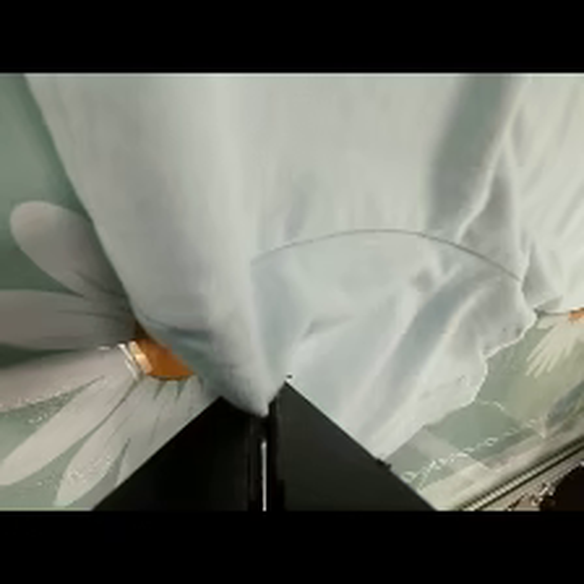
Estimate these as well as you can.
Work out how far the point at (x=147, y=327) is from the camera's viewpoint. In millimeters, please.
164 mm.

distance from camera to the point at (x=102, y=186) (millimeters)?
130 mm.

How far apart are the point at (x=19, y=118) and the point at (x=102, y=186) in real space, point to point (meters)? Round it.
0.02 m.

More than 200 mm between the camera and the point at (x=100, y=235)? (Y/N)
N.

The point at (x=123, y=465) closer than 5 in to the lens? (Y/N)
N.

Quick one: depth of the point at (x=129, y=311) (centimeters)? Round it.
15 cm.

